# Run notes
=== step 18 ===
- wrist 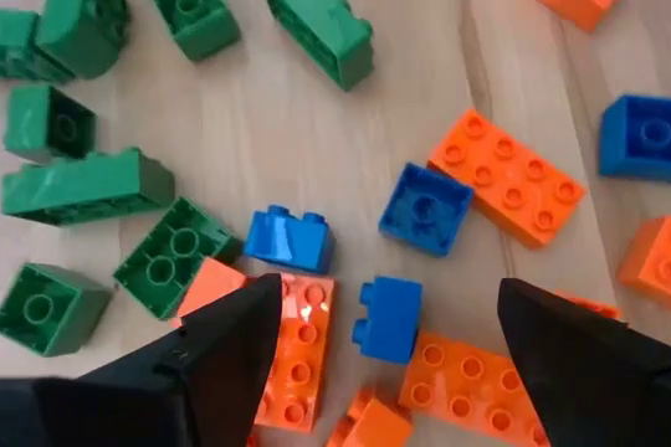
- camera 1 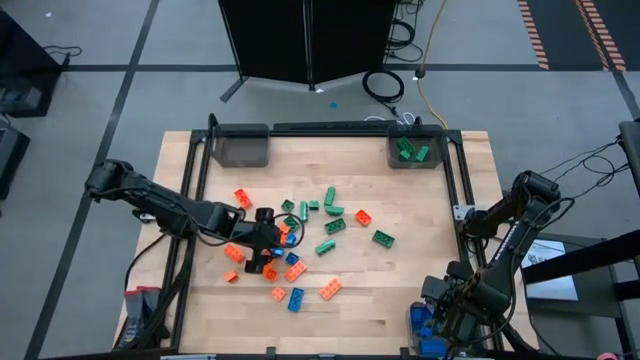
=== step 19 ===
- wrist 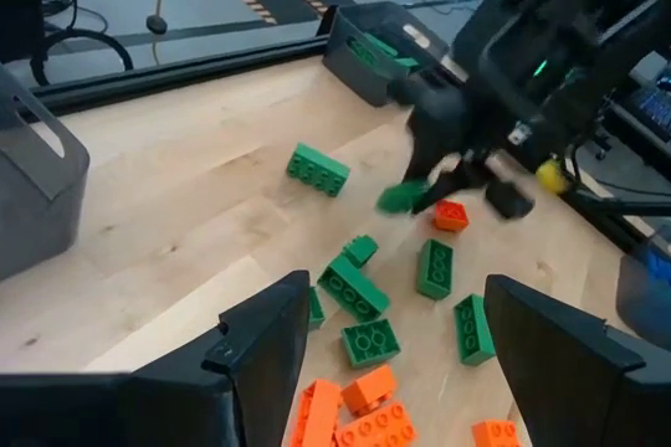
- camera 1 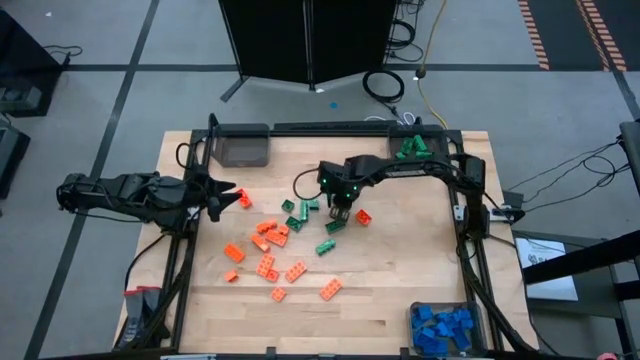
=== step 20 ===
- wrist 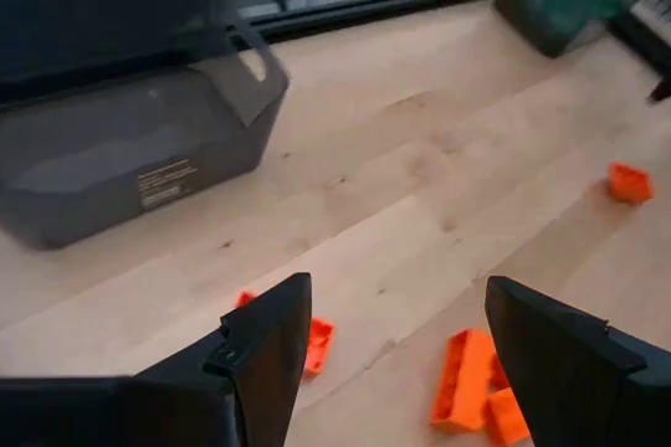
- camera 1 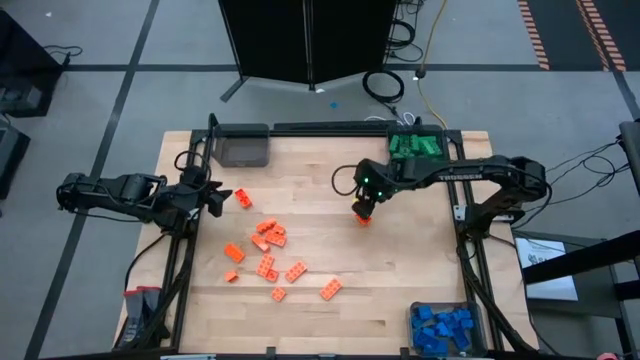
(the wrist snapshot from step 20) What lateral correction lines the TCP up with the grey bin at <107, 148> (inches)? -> It's 8.0 in to the left.
